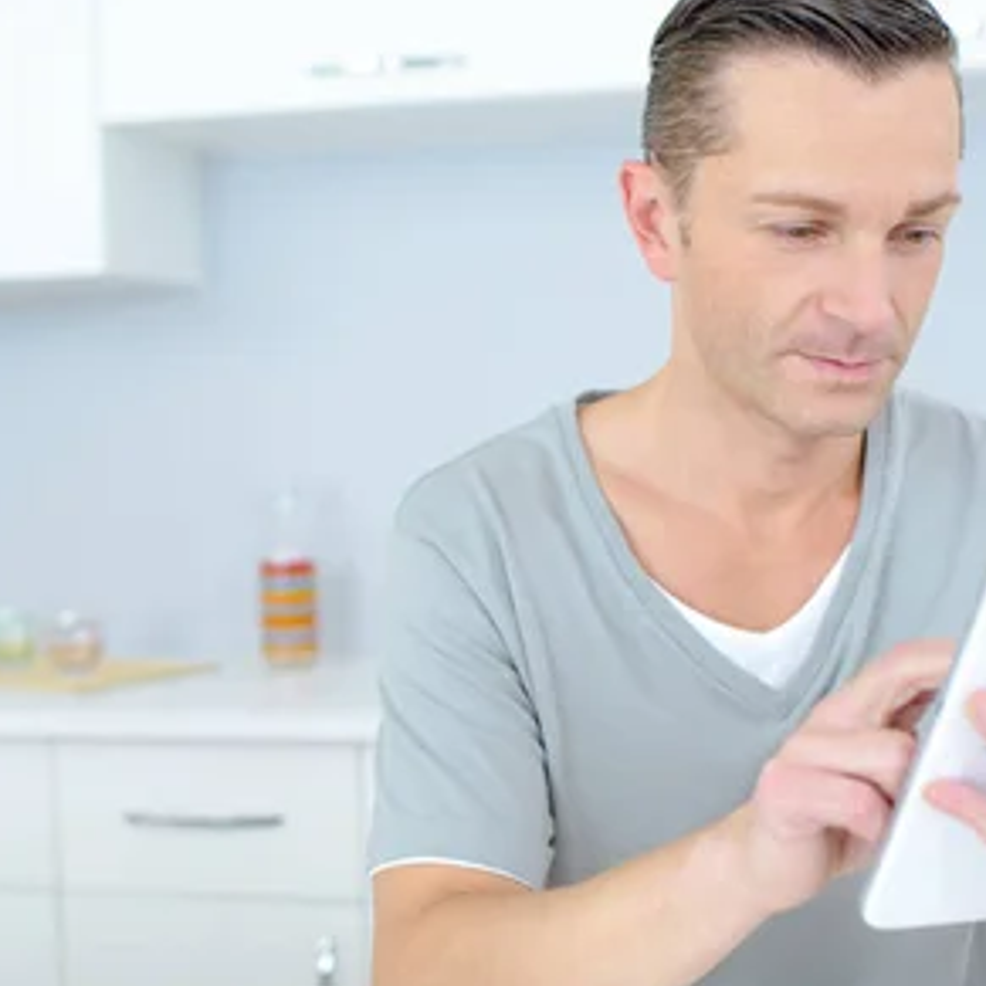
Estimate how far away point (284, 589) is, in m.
2.910
